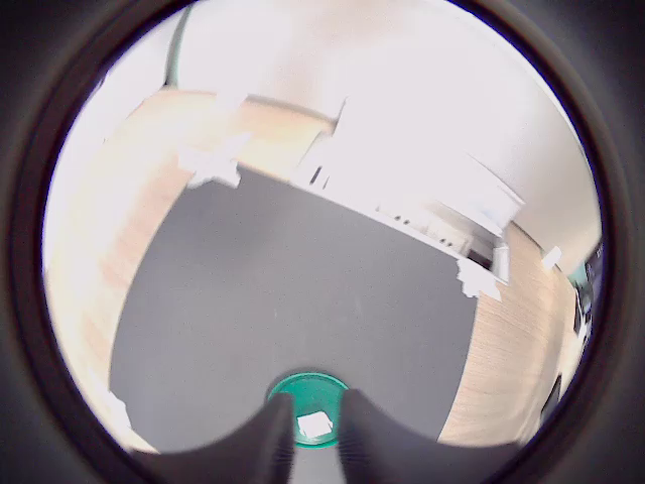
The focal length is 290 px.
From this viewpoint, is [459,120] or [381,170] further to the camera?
[381,170]

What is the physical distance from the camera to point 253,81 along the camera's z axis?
34.0 centimetres

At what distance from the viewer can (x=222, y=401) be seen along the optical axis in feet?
0.689

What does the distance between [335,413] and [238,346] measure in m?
0.113

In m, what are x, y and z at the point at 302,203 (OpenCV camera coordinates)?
(-0.025, -0.053, 0.321)

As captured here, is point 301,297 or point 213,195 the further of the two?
point 213,195

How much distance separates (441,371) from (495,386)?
0.118m

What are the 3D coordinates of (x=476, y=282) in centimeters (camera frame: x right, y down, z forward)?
(19.9, 4.3, 32.4)

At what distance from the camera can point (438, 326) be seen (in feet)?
0.943

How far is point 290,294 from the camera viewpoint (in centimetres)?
27.3

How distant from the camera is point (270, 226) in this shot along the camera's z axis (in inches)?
11.83

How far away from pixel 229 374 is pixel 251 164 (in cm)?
24.5

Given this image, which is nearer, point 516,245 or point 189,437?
point 189,437

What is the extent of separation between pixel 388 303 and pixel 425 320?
0.163ft

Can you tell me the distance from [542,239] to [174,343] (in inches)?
23.51

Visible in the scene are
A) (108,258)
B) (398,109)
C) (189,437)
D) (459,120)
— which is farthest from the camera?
(398,109)

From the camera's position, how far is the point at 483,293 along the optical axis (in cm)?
32.0

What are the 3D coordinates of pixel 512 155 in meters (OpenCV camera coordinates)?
(0.265, -0.134, 0.279)

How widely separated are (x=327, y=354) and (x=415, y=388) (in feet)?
0.347

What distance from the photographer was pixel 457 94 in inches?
9.87

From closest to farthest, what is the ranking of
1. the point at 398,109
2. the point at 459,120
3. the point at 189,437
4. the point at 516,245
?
the point at 189,437 → the point at 459,120 → the point at 398,109 → the point at 516,245

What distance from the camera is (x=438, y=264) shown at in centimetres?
32.3

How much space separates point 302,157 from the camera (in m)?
0.352
